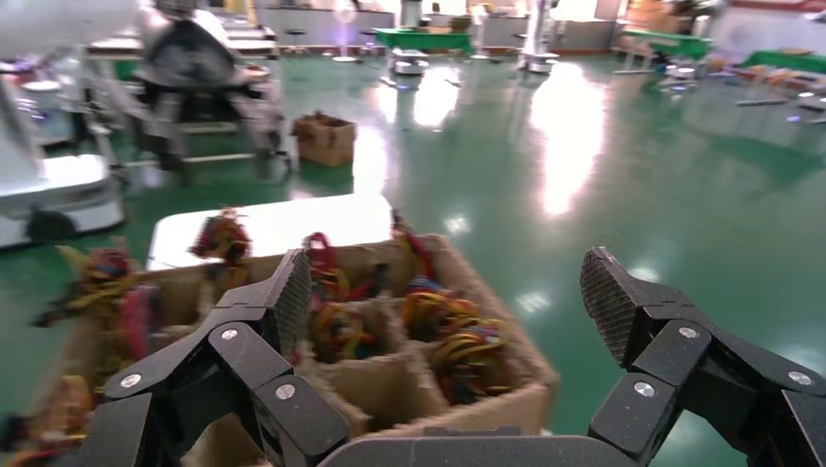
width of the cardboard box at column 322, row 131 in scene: 44.2 centimetres
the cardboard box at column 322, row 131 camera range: 284.5 centimetres
